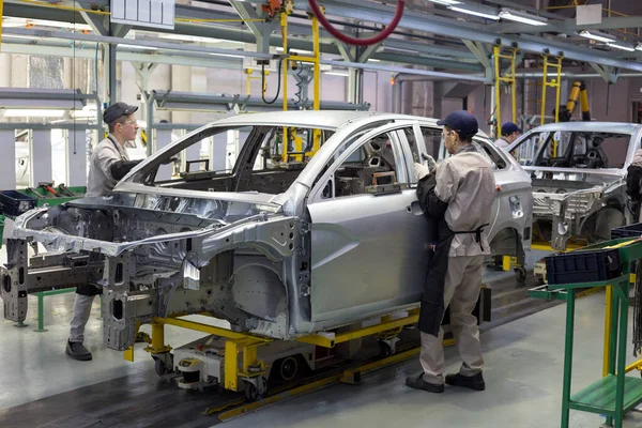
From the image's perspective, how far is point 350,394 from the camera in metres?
5.24

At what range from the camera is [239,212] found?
480cm

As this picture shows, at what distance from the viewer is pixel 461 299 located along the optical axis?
17.6 ft

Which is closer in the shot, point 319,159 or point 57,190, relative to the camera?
point 319,159

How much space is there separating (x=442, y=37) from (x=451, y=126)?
13.3 meters

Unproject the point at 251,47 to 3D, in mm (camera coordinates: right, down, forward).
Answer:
(-993, -2395, 11609)

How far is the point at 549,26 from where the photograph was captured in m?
11.9

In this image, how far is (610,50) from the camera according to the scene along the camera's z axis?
1666 cm

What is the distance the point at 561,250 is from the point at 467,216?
3.67m

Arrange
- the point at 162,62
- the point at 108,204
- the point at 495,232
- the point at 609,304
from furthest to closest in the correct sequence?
the point at 162,62
the point at 495,232
the point at 108,204
the point at 609,304

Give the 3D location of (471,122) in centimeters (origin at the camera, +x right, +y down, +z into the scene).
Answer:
(97, -59, 522)

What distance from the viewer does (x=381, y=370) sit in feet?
18.9

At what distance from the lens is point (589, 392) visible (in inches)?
173

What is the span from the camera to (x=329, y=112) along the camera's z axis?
564 centimetres

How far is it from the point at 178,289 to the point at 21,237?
3.34ft

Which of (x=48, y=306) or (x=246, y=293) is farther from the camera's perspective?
(x=48, y=306)

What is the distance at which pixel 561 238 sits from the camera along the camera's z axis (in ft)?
27.4

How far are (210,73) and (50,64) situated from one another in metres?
3.50

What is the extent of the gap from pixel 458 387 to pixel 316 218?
1.63 meters

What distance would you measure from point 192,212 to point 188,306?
2.09 feet

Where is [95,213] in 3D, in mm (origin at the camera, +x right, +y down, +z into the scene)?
(-1506, -4, 5395)

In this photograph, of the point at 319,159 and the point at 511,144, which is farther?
the point at 511,144

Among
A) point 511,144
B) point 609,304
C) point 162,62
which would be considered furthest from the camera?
point 162,62
